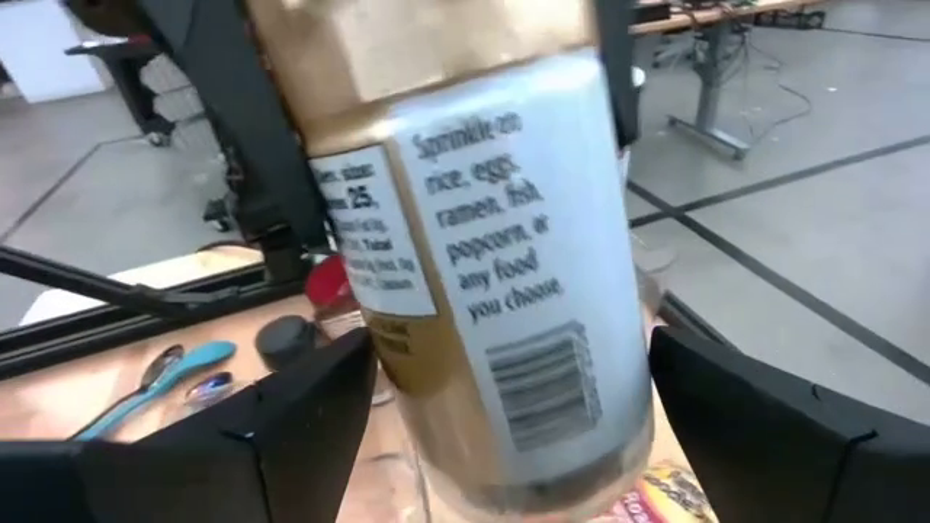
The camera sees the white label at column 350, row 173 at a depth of 7 cm.
